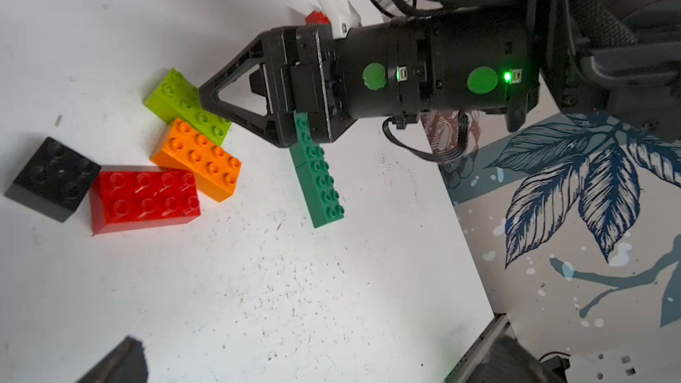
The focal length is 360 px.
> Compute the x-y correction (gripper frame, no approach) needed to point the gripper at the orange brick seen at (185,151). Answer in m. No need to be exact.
Left by 0.10 meters, then down by 0.03 meters.
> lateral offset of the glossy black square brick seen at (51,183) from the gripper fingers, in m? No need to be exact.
Left by 0.14 meters.
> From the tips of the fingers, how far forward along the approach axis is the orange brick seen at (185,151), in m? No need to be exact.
Approximately 0.17 meters.
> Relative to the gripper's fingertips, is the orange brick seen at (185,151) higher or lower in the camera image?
Higher.
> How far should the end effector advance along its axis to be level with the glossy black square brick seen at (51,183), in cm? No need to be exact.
Approximately 10 centimeters.
